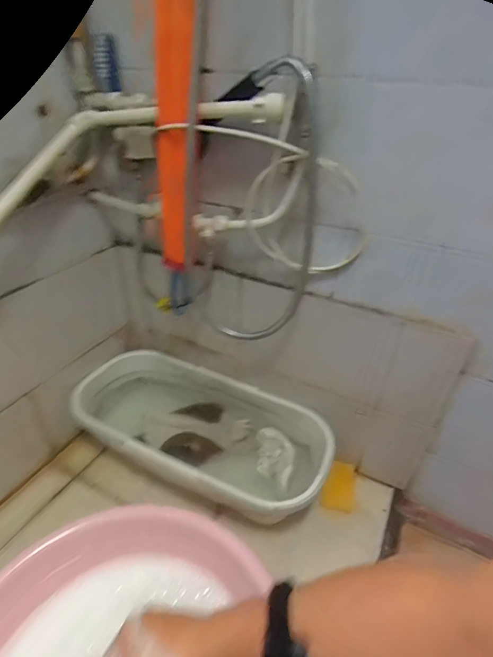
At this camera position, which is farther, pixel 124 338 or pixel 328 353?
pixel 124 338

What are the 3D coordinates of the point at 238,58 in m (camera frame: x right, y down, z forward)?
(-0.011, -0.377, 0.541)

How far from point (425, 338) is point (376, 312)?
9.0 centimetres

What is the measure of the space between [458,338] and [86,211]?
2.314ft

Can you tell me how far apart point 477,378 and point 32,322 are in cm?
78.3

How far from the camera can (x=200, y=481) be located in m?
0.668

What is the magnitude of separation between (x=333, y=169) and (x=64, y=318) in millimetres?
572

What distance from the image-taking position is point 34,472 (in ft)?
2.652

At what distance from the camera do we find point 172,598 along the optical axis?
54.5 centimetres

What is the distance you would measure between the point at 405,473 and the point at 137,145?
0.815 meters

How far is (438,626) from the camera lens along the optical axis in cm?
24.7

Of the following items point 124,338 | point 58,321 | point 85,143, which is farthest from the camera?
point 124,338

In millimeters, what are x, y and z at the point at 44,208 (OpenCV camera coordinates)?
(-346, -206, 664)

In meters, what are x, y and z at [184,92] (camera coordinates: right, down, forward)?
(-0.086, -0.330, 0.540)

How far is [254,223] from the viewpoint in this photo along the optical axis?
2.141 ft

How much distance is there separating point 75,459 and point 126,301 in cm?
35.7

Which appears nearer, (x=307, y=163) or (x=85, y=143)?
(x=307, y=163)

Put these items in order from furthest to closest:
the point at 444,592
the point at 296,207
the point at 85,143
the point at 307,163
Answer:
the point at 85,143
the point at 296,207
the point at 307,163
the point at 444,592

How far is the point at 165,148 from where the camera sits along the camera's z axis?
59.6cm

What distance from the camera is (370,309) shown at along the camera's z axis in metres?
0.654

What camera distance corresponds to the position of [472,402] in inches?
25.85

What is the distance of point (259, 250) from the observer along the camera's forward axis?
2.172 feet
